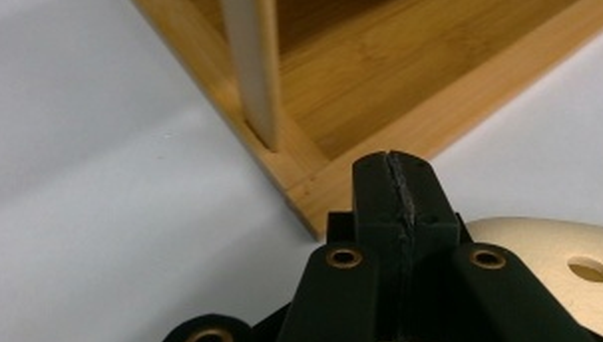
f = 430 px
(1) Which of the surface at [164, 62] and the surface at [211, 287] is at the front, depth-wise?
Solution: the surface at [211, 287]
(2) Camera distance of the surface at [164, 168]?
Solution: 6.7 inches
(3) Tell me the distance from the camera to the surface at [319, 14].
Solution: 7.9 inches
